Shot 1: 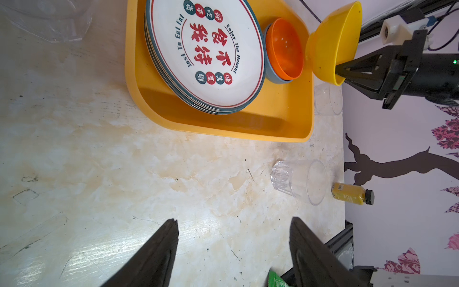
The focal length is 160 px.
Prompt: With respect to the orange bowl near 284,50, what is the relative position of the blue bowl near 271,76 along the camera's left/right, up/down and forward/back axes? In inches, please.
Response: left by 1.2 inches, down by 2.3 inches, back by 0.6 inches

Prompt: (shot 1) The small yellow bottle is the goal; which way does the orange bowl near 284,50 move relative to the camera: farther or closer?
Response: farther

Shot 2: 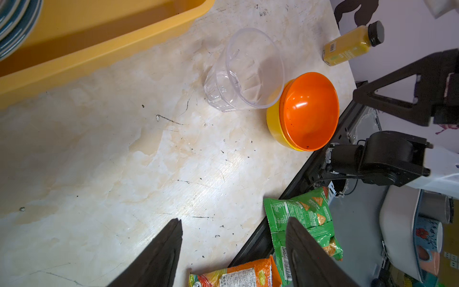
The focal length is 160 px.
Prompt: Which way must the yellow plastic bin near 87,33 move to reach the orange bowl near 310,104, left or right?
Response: right

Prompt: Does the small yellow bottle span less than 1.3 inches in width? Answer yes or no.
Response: no

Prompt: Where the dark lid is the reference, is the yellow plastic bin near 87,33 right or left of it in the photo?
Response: left

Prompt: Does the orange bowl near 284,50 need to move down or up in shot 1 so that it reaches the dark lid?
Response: down

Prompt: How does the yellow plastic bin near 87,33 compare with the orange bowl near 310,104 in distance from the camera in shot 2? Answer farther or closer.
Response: closer

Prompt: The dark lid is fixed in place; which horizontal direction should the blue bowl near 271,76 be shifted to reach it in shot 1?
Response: right

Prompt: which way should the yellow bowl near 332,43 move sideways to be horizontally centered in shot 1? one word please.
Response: left

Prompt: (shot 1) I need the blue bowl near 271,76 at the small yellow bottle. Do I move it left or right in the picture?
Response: right

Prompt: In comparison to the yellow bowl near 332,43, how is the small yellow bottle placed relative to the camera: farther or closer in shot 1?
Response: farther

